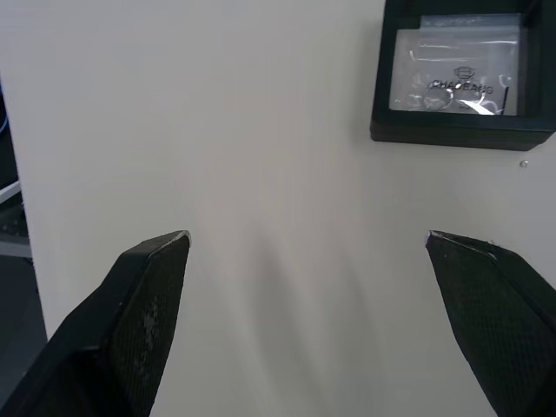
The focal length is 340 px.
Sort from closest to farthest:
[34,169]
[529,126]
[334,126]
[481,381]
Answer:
[481,381]
[529,126]
[334,126]
[34,169]

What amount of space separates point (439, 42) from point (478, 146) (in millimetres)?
55

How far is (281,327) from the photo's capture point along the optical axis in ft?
0.49

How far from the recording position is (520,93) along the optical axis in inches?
5.71

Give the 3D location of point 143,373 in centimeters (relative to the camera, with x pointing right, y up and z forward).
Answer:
(-2.6, -3.2, 6.5)

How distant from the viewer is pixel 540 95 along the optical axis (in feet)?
0.44

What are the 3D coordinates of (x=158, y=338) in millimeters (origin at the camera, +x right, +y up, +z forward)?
(-25, -28, 73)

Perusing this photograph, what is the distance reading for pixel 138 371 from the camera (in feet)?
0.21

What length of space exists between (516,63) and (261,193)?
0.421 ft

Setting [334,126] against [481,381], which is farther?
[334,126]

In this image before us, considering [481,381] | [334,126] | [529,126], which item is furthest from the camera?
[334,126]

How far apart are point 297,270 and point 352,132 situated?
0.07 metres

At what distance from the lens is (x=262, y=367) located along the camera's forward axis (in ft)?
0.48

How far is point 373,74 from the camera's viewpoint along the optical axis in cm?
16.7

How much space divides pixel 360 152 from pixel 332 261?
0.05 m

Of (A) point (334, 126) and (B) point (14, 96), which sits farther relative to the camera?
(B) point (14, 96)

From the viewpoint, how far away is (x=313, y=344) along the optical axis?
0.15 metres

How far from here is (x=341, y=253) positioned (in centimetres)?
15.3

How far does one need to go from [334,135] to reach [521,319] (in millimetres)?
118

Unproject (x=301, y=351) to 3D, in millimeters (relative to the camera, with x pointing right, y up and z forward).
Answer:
(10, -62, 146)

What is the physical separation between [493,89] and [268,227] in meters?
0.12

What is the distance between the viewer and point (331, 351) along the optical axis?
14.3 centimetres

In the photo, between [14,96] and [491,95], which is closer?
[491,95]
